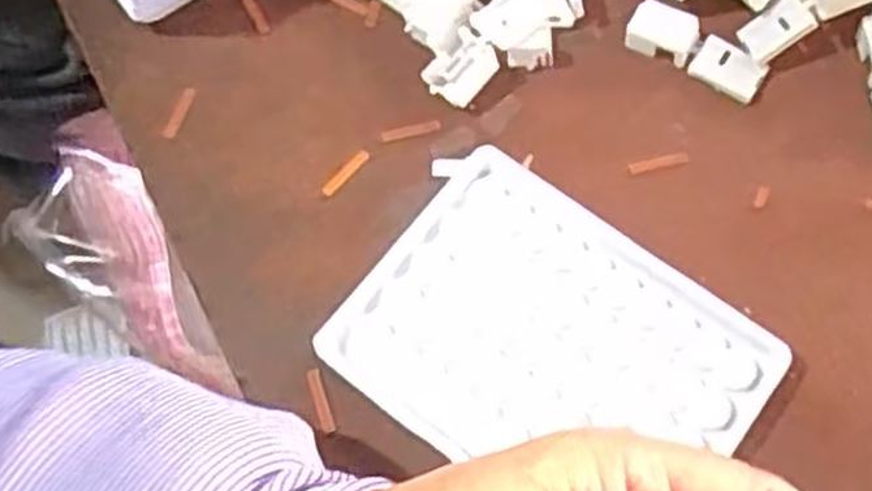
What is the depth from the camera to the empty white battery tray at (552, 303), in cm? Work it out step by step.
Edges: (404, 230), (733, 454)
Physical size parallel to the image plane ≈ 13.5 cm
Apparent size = √((733 - 404)² + (454 - 230)²) = 398 px
Focal length ≈ 980 px
Depth = focal length · physical size / apparent size = 980 · 13.5 / 398 = 33.2 cm
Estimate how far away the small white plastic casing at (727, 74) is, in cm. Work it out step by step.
Edges: (696, 51), (761, 87)
Physical size parallel to the image plane ≈ 2.9 cm
Apparent size = √((761 - 696)² + (87 - 51)²) = 74 px
Depth = focal length · physical size / apparent size = 980 · 2.9 / 74 = 38.4 cm
